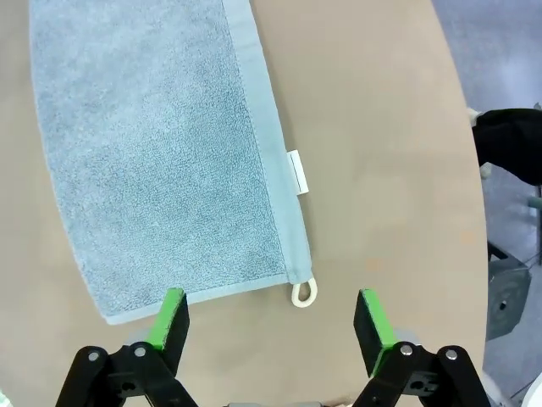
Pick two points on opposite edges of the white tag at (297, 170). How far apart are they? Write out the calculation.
Real size ≈ 3.0 cm
Endpoints: (292, 151), (303, 193)
Size in the image = √((303 - 292)² + (193 - 151)²) = 43 px
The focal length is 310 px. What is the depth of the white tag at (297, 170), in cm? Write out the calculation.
Depth = focal length · real size / size in the image = 310 · 3.0 / 43 = 21.6 cm
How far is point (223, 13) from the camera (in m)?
0.187
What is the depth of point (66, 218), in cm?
20.4
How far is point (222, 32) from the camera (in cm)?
19.0
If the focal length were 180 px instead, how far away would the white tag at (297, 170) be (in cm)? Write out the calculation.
Depth = focal length · real size / size in the image = 180 · 3.0 / 43 = 12.6 cm
